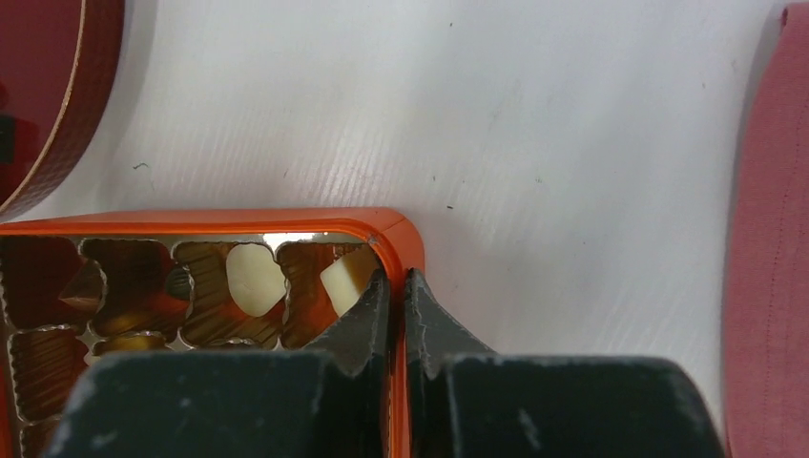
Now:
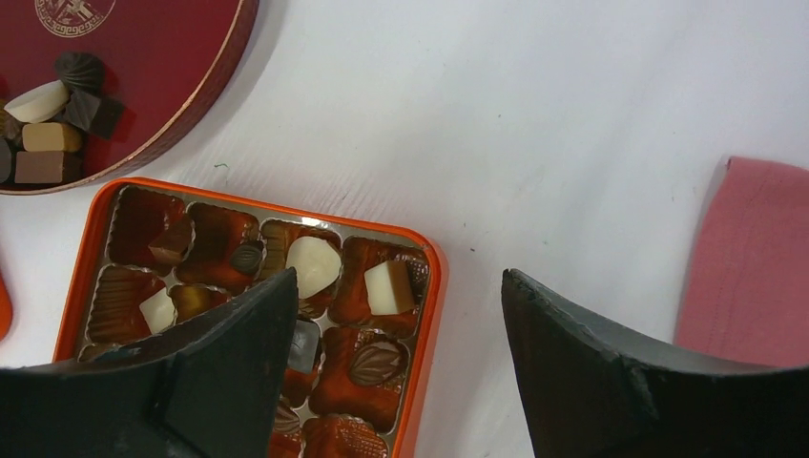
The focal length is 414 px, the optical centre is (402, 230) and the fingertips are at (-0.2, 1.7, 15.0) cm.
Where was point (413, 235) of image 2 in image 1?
[355, 227]
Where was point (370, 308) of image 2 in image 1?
[337, 314]
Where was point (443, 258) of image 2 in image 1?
[405, 237]
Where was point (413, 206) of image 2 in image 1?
[368, 168]
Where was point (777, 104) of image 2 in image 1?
out of view
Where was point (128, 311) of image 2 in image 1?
[70, 369]
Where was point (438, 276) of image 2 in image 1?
[396, 267]
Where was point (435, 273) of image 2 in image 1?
[391, 264]
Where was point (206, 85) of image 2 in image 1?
[81, 74]
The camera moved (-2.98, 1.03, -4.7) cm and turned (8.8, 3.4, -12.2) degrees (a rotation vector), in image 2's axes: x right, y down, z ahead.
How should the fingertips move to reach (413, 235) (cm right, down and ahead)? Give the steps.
In image 1: (355, 227)
Lens distortion: small
Corrected for the turn = (355, 227) rotated by (-8.8, -3.4, 12.2) degrees = (324, 278)
Shift in x = 324 - 413 = -89 px
Pixels from centre = 324 - 402 = -78 px
Depth = (focal length · move right - pixels from centre · move ahead) / shift = (414 · (-2.98) - (-78) · (-4.7)) / (-89) = (-1233.72 - 366.6) / (-89) = -1600.32 / (-89) = 18.0 cm
Right of the camera = (x - centre x) · depth / focal length = (413 - 402) · 18.0 / 414 = 0.5 cm
Down from the camera = (y - centre y) · depth / focal length = (235 - 230) · 18.0 / 414 = 0.2 cm
From the fingertips = (right, down, depth) - fingertips = (0.5, 0.2, 18.0) - (-0.2, 1.7, 15.0) = (0.7, -1.5, 3.0) cm
If I closed now, would that point be between the fingertips? no
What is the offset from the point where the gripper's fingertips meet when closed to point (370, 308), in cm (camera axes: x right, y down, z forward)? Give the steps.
In image 1: (337, 314)
Lens distortion: small
Corrected for the turn = (337, 314) rotated by (-8.8, -3.4, 12.2) degrees = (284, 364)
Shift in x = 284 - 370 = -86 px
Pixels from centre = 284 - 402 = -118 px
Depth = (focal length · move right - pixels from centre · move ahead) / shift = (414 · (-2.98) - (-118) · (-4.7)) / (-86) = (-1233.72 - 554.6) / (-86) = -1788.32 / (-86) = 20.8 cm
Right of the camera = (x - centre x) · depth / focal length = (370 - 402) · 20.8 / 414 = -1.6 cm
Down from the camera = (y - centre y) · depth / focal length = (308 - 230) · 20.8 / 414 = 3.9 cm
From the fingertips = (right, down, depth) - fingertips = (-1.6, 3.9, 20.8) - (-0.2, 1.7, 15.0) = (-1.4, 2.2, 5.8) cm
If I closed now, would that point be between the fingertips? no
